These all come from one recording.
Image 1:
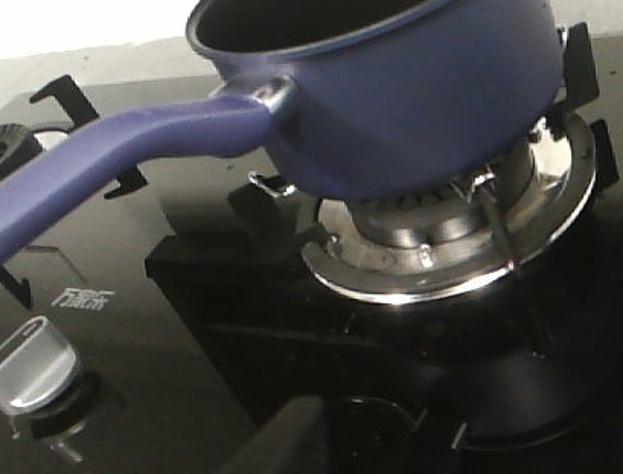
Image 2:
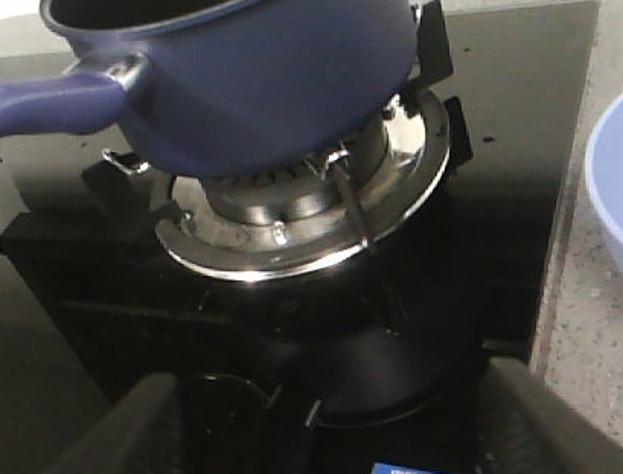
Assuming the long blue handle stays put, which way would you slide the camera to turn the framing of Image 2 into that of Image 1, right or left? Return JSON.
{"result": "left"}
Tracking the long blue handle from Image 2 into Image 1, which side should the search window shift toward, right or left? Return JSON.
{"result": "right"}
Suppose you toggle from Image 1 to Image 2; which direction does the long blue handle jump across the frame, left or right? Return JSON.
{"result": "left"}
